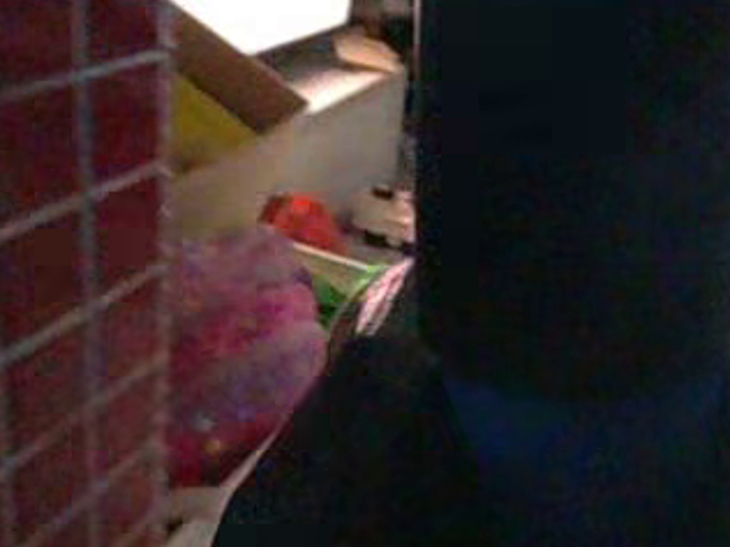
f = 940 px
What's the range from the camera to pixel 280,271 (metres)?
approx. 0.779m

How long would a straight line from pixel 280,271 to pixel 262,370 be (metres)?
approx. 0.085m

Depth reading at pixel 324,287 (metres)?
approx. 0.965m

